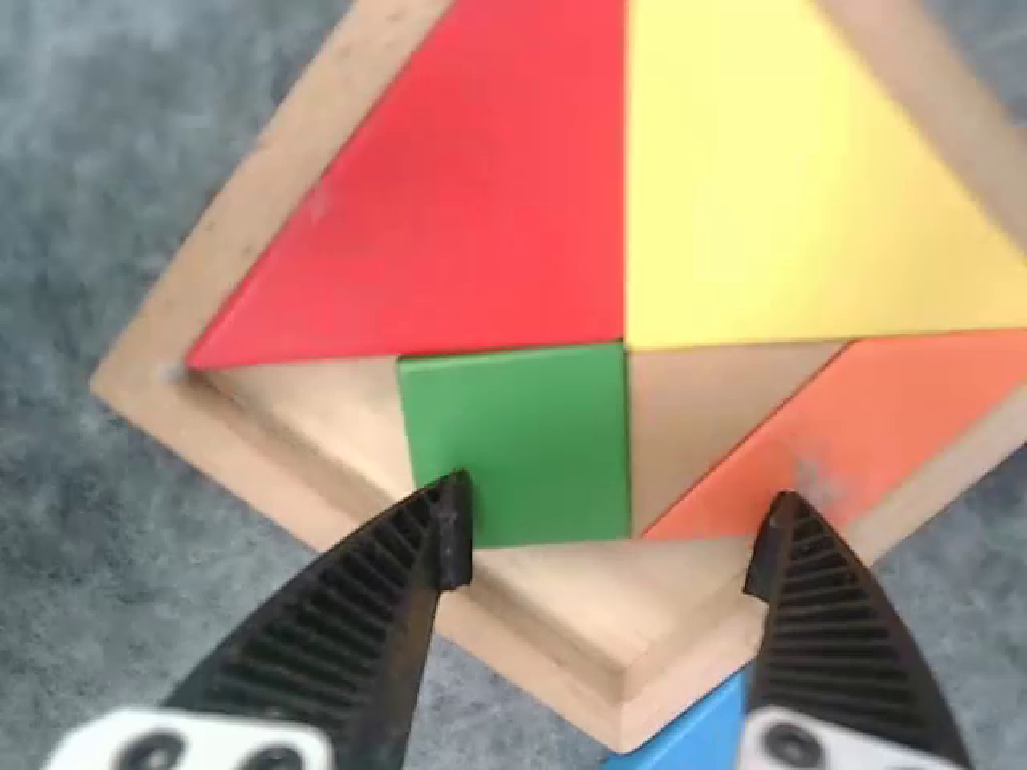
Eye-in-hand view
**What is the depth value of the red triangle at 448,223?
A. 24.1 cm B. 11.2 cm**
B

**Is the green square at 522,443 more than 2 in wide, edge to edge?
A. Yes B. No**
B

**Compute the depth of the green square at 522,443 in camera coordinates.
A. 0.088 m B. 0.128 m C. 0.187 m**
B

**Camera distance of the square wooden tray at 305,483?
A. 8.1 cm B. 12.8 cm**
B

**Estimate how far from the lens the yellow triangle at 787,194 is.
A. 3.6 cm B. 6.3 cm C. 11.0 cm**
C

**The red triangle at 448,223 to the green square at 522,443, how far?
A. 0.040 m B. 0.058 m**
A

